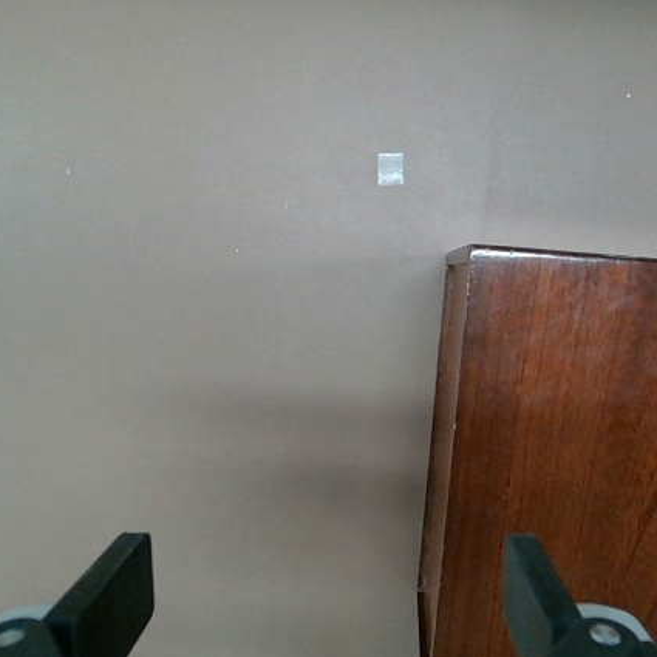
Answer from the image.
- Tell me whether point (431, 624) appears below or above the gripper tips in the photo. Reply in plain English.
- Point (431, 624) appears below the gripper tips in the photo.
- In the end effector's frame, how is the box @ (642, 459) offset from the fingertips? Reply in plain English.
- Using the gripper's own axes, the move from the fingertips to the box @ (642, 459) is 0.180 m right, 0.038 m down and 0.202 m forward.
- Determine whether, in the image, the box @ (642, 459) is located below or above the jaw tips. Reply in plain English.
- In the image, the box @ (642, 459) is above the jaw tips.
